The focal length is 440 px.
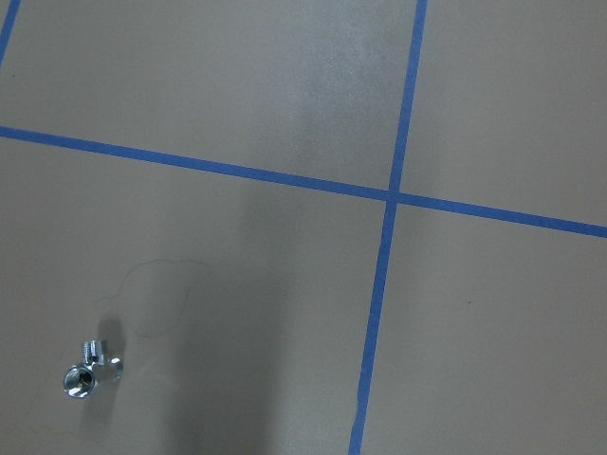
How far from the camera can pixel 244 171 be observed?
0.410m

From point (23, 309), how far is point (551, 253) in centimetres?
48.1

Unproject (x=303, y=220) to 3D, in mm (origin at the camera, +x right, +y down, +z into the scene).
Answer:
(-1, -5, 404)

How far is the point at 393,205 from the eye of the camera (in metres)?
0.405

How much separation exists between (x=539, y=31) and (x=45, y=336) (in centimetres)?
54.6

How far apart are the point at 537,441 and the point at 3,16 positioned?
0.640 m

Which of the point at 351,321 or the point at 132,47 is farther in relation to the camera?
the point at 132,47

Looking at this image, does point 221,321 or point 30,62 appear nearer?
point 221,321

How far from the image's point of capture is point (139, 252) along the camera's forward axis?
1.311 ft

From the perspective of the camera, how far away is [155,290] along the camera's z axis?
395 mm

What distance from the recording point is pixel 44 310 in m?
0.392

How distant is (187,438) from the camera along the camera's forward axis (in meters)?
0.377

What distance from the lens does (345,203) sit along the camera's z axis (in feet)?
1.331

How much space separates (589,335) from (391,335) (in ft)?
0.579

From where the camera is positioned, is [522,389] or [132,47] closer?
[522,389]

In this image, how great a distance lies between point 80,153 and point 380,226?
0.291 metres

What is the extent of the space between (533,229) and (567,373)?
130 millimetres

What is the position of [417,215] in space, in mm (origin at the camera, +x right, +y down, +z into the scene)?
(105, -9, 404)

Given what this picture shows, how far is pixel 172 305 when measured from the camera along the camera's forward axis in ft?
1.289

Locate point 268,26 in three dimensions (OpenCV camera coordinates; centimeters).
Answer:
(-3.4, -19.7, 43.1)

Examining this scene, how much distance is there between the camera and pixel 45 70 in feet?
1.392
